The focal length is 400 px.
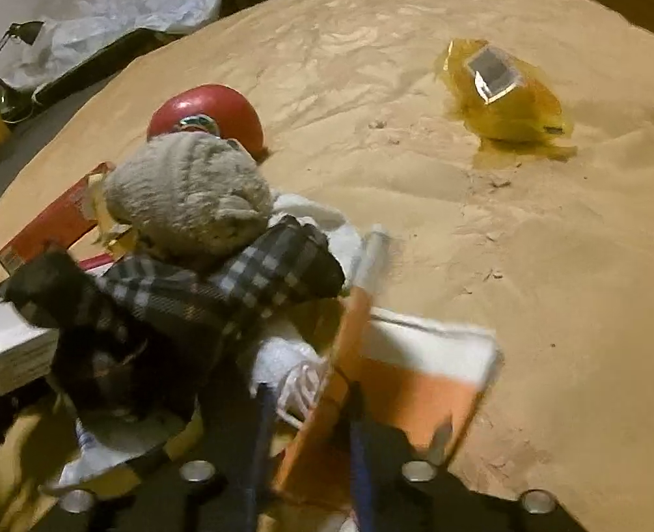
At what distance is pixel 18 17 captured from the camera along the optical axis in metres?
1.295

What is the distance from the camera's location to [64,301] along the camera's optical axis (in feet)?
0.280

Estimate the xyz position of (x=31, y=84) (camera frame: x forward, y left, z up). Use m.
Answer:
(1.257, 1.268, 0.825)

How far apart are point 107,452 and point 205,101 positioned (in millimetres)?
189

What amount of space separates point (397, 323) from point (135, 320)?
8.3 cm

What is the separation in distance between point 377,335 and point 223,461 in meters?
0.070

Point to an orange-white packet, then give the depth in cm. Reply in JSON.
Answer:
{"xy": [412, 382], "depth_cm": 11.8}

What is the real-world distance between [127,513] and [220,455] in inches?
0.96

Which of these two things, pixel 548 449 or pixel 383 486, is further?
pixel 548 449

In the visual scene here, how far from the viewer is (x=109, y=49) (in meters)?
1.260

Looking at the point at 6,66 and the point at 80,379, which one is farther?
the point at 6,66

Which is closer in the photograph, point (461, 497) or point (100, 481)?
point (461, 497)

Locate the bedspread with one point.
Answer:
(634, 305)

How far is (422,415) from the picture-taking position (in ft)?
0.362

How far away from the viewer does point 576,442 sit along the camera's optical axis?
0.090 metres

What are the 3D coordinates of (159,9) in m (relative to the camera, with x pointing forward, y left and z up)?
(1.422, 0.735, 1.179)

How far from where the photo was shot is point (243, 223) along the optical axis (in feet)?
0.423

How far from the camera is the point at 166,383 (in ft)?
0.326

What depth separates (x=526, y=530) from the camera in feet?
0.173
